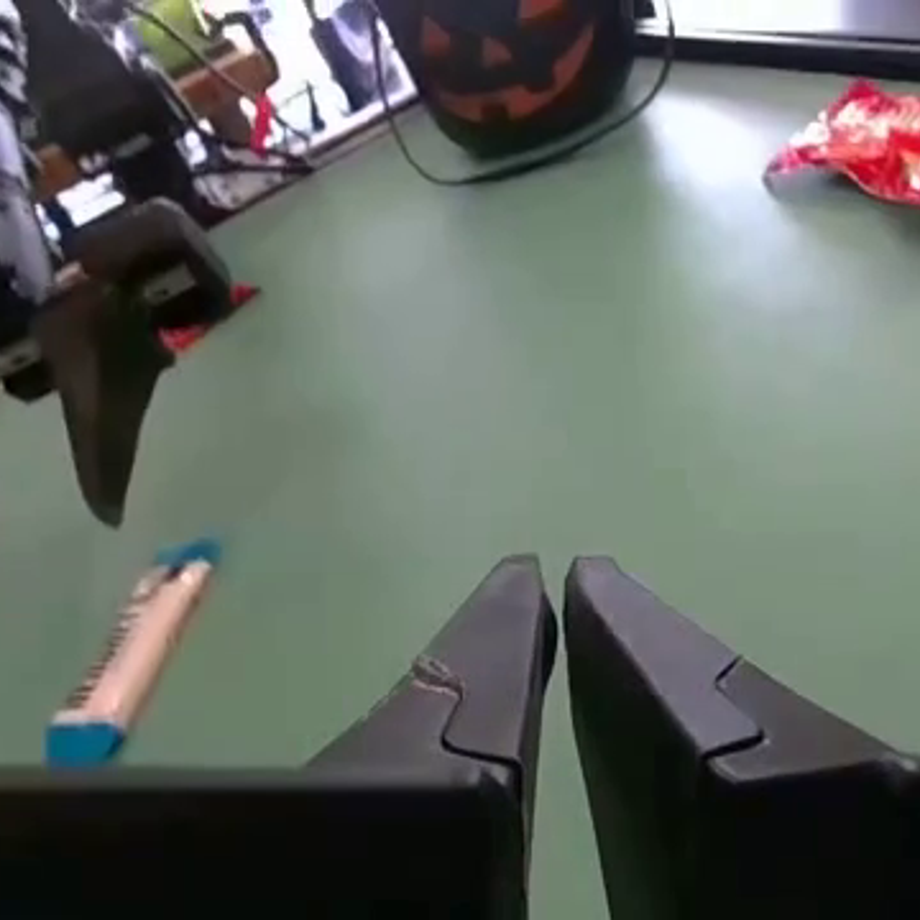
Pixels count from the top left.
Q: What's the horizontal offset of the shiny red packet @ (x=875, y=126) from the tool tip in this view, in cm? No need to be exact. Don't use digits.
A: right: fifteen centimetres
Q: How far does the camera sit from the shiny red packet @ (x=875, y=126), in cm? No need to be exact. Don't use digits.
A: thirty-five centimetres
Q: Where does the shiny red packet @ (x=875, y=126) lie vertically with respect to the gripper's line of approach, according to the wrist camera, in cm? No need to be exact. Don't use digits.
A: up: seven centimetres
